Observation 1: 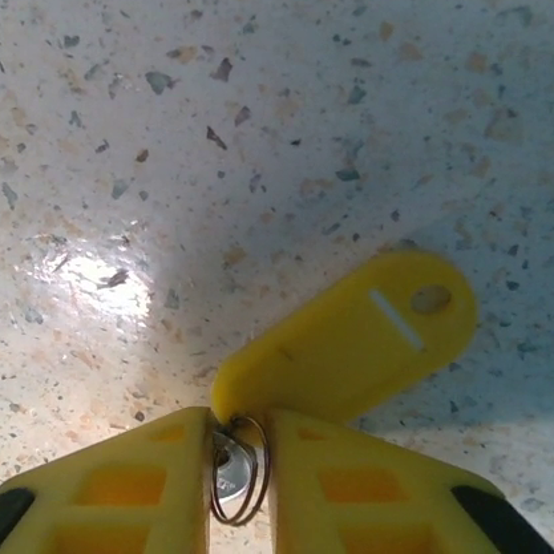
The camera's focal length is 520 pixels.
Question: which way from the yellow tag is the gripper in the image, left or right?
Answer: left

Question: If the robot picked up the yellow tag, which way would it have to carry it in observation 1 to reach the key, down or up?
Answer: down

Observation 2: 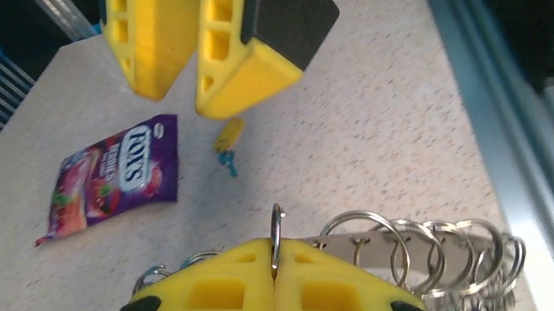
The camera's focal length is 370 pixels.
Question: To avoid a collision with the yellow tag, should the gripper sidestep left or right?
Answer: right

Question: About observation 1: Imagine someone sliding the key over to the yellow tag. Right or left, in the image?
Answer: right

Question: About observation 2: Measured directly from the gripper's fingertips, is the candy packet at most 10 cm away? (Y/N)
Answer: N.

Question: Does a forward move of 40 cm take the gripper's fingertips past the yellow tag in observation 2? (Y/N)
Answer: Y.

